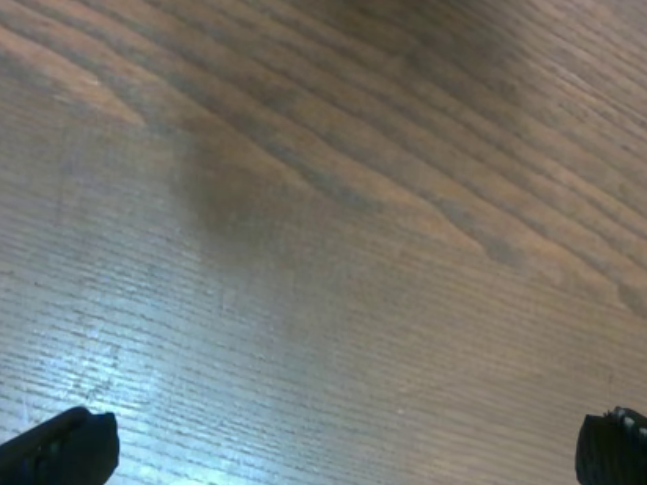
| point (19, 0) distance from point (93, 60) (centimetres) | 3.2 |
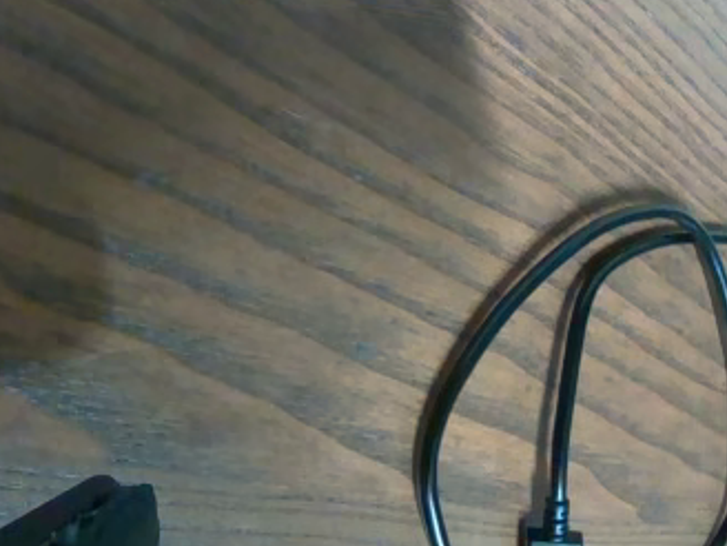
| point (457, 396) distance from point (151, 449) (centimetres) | 6.8 |
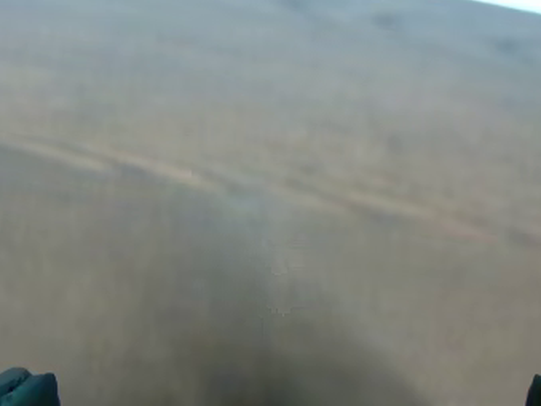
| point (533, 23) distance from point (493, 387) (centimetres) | 41.9 |
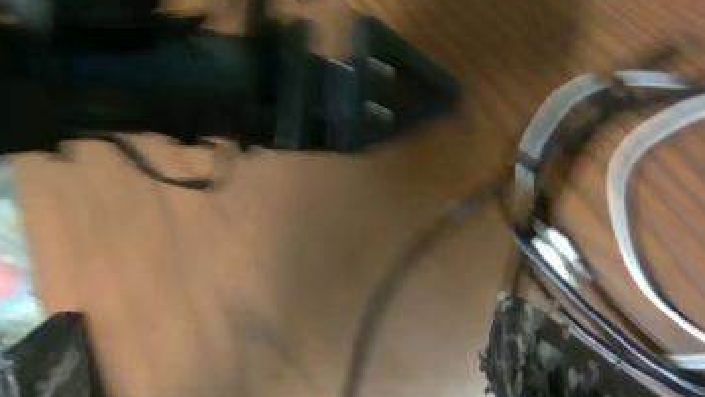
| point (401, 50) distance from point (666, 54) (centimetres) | 13.8 |
